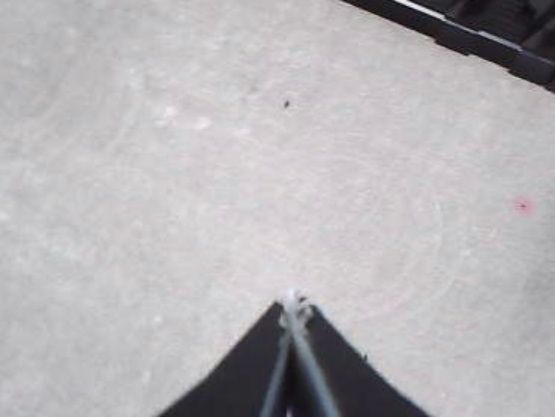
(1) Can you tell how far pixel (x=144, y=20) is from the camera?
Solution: 45.1 cm.
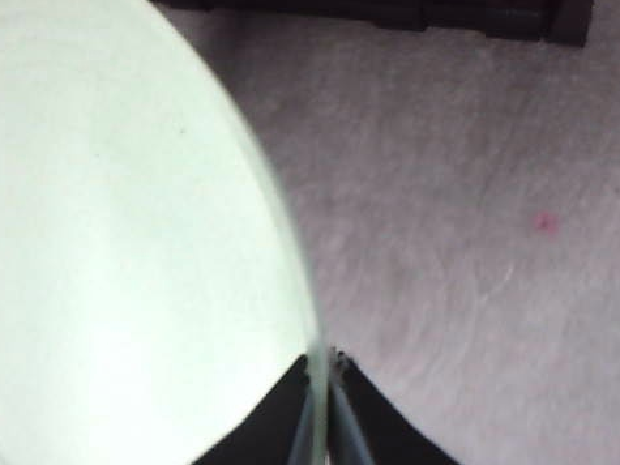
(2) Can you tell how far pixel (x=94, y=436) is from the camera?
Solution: 18.0 cm.
